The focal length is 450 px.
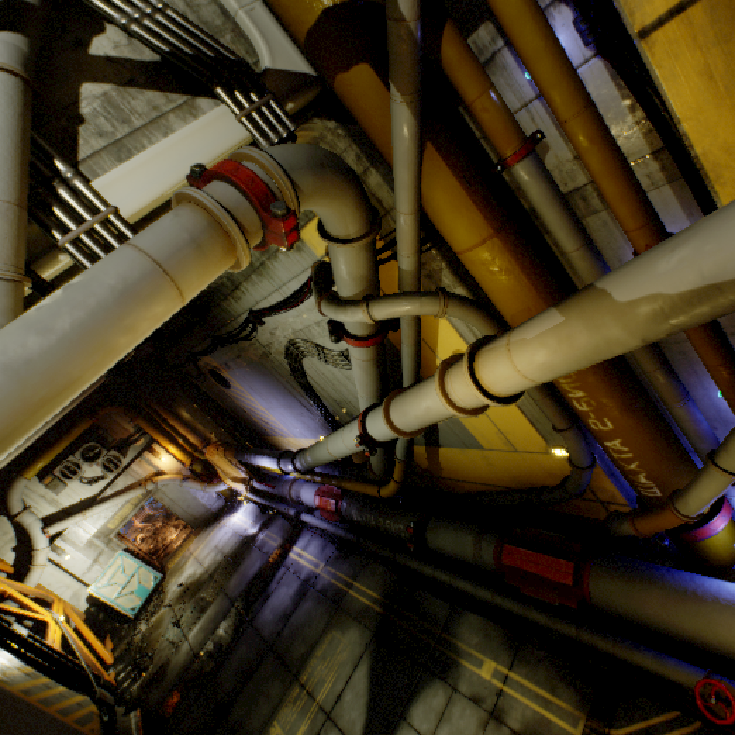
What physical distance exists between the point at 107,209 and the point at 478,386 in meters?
3.05

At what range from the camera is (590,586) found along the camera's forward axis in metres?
5.97

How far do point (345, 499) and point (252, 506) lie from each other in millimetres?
7526

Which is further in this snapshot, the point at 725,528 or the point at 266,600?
the point at 266,600

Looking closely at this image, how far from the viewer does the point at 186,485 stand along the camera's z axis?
19.2 m

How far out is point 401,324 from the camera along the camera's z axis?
544 cm

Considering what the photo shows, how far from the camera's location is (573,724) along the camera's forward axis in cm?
566

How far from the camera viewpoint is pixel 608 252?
410 centimetres

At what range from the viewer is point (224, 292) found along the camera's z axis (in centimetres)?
898

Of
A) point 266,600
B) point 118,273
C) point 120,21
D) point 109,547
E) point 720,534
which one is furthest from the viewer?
point 109,547

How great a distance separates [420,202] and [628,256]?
1.98 meters

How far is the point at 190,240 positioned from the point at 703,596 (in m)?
6.20

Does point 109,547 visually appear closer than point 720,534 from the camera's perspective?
No

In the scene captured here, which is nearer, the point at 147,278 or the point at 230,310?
the point at 147,278

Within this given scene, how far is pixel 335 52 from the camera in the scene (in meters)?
3.44

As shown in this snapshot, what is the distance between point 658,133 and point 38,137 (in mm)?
4146

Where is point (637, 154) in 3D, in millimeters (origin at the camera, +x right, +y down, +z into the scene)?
(2094, -1659, 3364)

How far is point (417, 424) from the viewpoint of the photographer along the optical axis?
5259mm

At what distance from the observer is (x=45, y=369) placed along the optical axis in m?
2.36

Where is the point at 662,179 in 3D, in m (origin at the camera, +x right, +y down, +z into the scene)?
(2.31, -1.47, 3.39)

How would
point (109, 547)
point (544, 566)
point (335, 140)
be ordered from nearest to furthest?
1. point (335, 140)
2. point (544, 566)
3. point (109, 547)

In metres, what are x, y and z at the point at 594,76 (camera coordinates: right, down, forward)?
(1.66, -2.13, 3.15)

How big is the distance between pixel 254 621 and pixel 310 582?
6.43 ft
